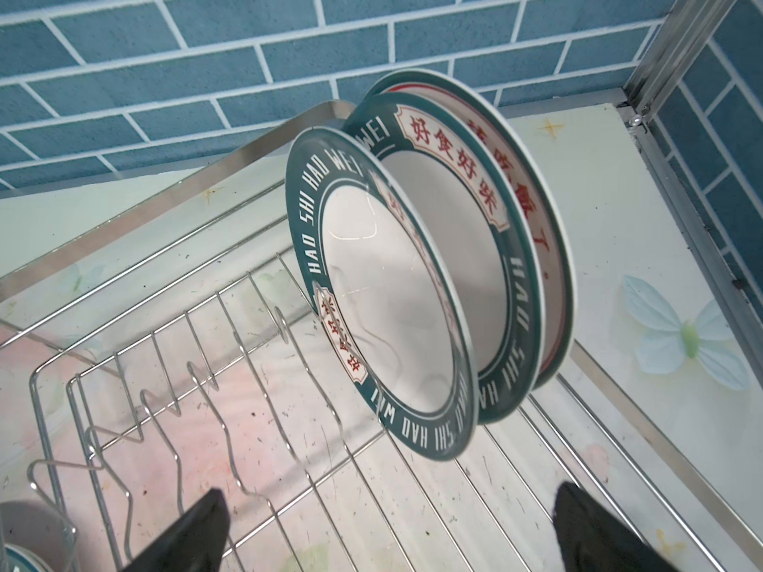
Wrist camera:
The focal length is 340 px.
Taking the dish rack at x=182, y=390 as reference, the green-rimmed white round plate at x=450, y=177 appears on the right side in the photo.
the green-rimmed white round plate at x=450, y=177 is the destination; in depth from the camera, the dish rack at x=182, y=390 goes closer
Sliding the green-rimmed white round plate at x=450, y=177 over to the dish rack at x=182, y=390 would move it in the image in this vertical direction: down.
